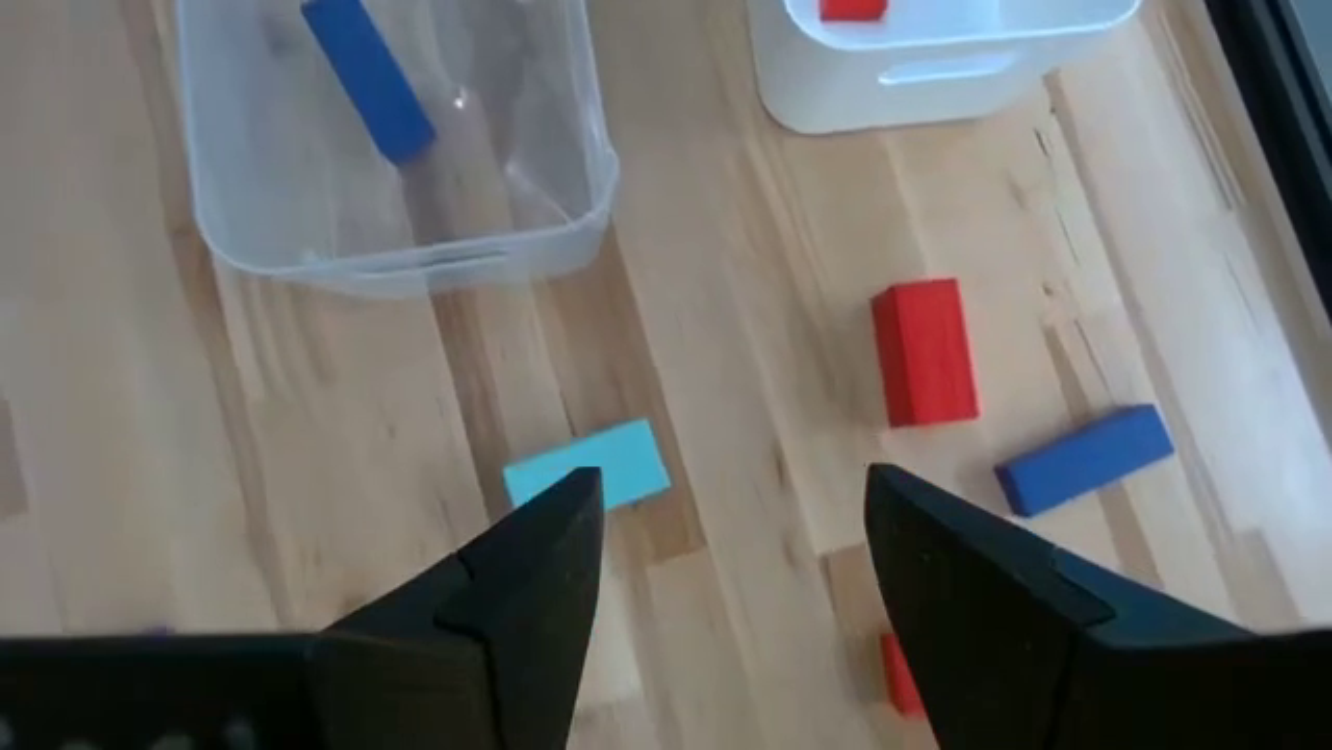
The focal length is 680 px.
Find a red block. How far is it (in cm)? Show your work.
Location: (918, 309)
Edge pixels: (912, 285), (935, 422)
Apparent size = sqrt((935 - 912)^2 + (422 - 285)^2) = 139 px
True size: about 5.8 cm
Distance = focal length * true size / apparent size = 680 * 5.8 / 139 = 28.4 cm
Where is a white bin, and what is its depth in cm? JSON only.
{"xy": [354, 226], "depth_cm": 30.1}
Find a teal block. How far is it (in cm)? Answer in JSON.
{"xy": [617, 448], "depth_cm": 27.0}
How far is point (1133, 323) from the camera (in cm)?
31.9
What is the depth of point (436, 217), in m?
0.304
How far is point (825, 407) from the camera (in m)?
0.306
